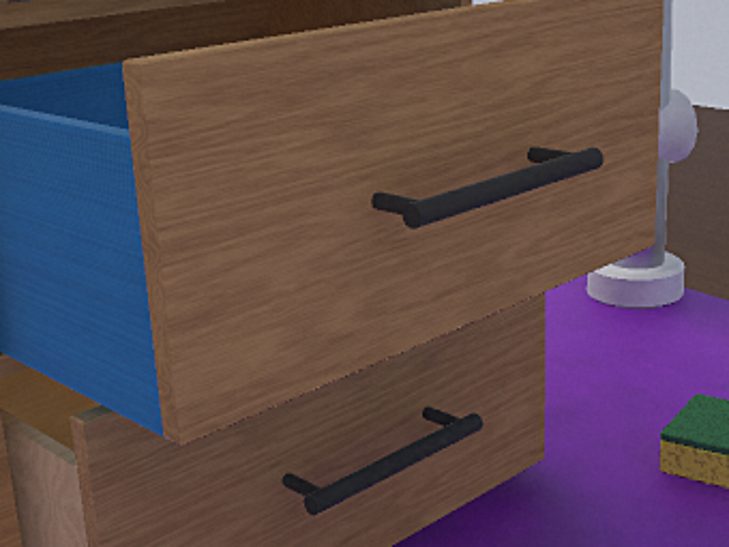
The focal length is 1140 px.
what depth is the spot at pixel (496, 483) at Maybe 29.5 inches.
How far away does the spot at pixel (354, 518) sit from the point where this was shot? It's roughly 25.8 inches from the lens.
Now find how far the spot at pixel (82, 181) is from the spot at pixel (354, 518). I get 11.3 inches.
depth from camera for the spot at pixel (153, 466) Roughly 21.5 inches.
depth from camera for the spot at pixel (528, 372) Its depth is about 29.5 inches.
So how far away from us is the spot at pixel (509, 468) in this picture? Looks like 29.7 inches.
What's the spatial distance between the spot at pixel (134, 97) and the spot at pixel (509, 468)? Estimated: 17.0 inches.
